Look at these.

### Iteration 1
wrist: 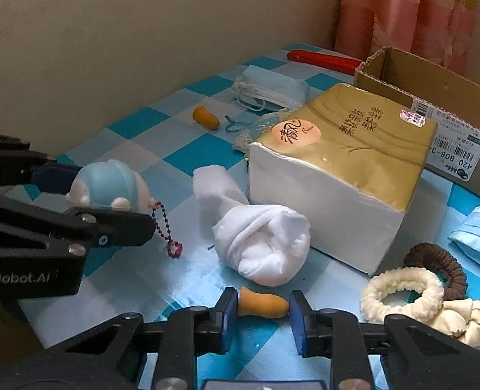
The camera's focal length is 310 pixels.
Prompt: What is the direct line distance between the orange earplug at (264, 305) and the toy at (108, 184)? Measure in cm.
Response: 10.3 centimeters.


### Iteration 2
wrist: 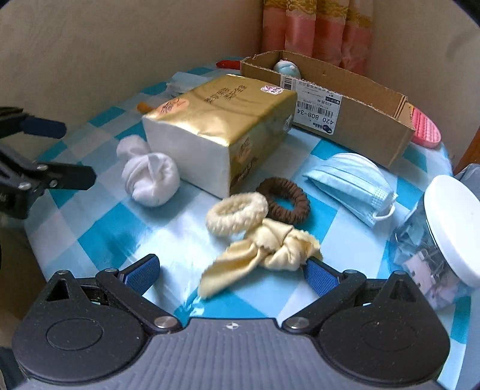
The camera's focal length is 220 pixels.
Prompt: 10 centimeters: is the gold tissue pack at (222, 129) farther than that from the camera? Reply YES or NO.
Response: YES.

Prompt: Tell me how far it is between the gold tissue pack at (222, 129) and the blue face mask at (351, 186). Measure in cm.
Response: 11.5 centimeters.

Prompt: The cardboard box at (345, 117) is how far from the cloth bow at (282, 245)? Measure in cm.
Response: 17.5 centimeters.


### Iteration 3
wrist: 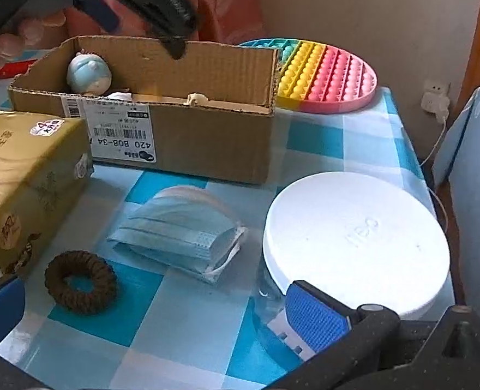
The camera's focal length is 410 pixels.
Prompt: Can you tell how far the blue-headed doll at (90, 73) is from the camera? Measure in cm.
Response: 37.9 centimeters.

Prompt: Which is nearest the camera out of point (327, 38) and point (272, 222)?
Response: Point (272, 222).

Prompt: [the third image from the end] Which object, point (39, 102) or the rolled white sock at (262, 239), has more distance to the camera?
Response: Point (39, 102).

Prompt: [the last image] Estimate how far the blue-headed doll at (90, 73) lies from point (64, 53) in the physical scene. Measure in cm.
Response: 4.5 centimeters.


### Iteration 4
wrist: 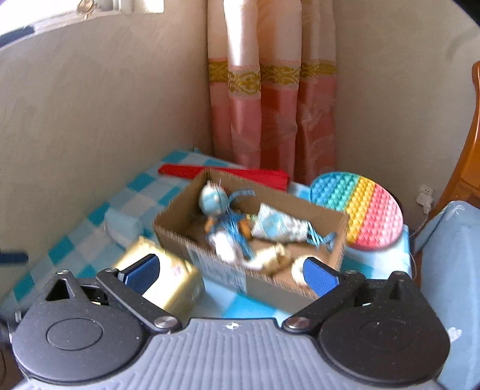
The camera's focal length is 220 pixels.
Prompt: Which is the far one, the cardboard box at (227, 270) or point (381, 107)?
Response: Point (381, 107).

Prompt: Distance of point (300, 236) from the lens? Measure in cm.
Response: 30.3 centimeters.

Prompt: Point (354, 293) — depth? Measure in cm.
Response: 7.3 centimeters.

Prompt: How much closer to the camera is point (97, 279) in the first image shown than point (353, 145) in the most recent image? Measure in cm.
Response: 75.0 centimeters.

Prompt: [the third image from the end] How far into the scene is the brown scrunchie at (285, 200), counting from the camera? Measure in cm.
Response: 19.4 centimeters.


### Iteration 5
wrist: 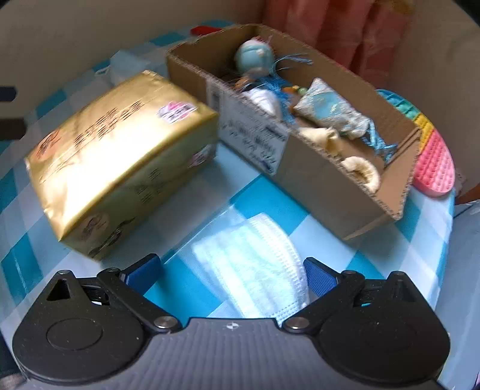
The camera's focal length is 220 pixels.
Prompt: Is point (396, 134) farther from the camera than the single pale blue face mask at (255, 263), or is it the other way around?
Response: Point (396, 134).


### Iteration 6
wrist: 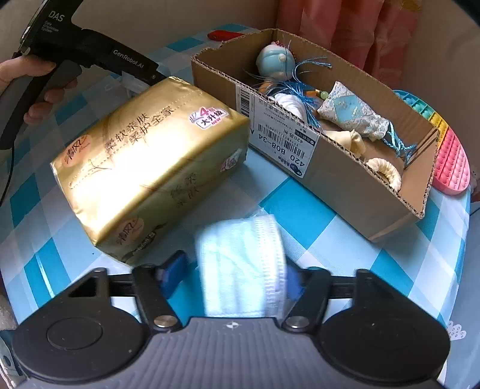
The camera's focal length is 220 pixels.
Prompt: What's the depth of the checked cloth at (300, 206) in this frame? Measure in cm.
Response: 18.7 centimeters.

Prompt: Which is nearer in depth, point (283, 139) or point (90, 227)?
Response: Point (90, 227).

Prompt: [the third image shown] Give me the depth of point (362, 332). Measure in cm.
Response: 8.4 centimeters.

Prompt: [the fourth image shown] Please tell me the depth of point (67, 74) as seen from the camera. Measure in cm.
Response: 24.1 centimeters.

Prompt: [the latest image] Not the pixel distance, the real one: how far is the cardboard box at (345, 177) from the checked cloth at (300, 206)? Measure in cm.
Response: 5.3 centimeters.

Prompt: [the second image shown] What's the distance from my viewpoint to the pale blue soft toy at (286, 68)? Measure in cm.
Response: 29.5 centimeters.

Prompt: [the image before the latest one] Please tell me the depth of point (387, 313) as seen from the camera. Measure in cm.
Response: 5.2 centimeters.

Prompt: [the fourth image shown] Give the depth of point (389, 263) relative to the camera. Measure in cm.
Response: 28.9 centimeters.

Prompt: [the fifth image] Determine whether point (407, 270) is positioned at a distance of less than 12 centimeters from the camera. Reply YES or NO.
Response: NO.

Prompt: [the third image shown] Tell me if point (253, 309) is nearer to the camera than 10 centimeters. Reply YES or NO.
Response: NO.

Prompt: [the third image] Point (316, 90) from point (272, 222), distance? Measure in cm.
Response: 29.3 centimeters.

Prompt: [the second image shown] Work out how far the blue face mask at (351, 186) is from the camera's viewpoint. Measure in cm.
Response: 16.9 centimeters.

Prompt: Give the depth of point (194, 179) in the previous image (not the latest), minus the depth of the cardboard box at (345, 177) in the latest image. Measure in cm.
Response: 4.4 centimeters.

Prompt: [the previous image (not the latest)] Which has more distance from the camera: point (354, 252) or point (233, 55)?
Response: Point (233, 55).

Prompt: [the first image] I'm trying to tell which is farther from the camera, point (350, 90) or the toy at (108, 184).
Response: Point (350, 90).

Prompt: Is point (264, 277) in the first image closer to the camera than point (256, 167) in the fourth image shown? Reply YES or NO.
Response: YES.

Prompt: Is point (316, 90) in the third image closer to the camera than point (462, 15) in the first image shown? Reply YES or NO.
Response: YES.

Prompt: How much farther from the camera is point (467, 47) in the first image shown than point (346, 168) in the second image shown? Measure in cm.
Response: 56.8 centimeters.

